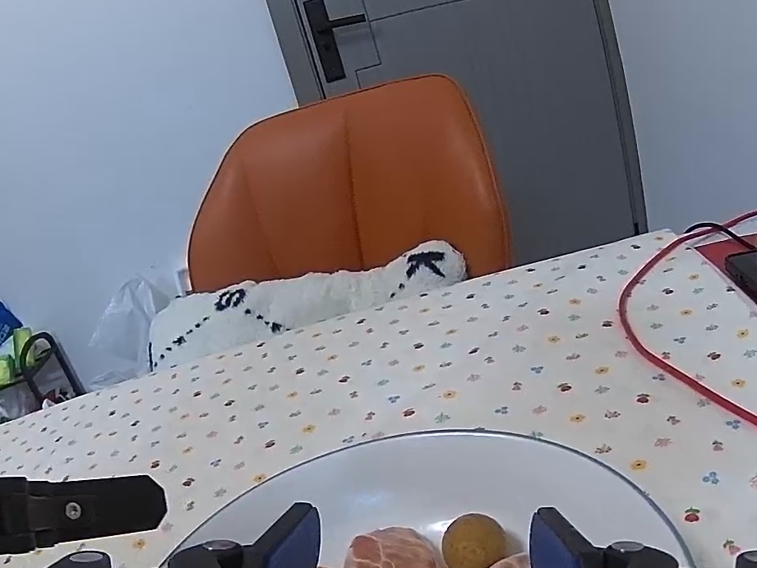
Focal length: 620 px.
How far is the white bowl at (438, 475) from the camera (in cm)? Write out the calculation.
Actual size ≈ 4.8 cm
Opposite edges: (434, 431), (435, 543)
Size in the image = √((435 - 434)² + (543 - 431)²) = 112 px
Depth = focal length × actual size / size in the image = 620 × 4.8 / 112 = 26.6 cm
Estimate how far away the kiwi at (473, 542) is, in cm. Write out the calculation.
Actual size ≈ 2.5 cm
Opposite edges: (447, 564), (498, 523)
Size in the image = √((498 - 447)² + (564 - 523)²) = 65 px
Depth = focal length × actual size / size in the image = 620 × 2.5 / 65 = 23.8 cm
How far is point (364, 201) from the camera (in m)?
0.78
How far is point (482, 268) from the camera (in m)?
0.65
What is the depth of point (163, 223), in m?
1.62
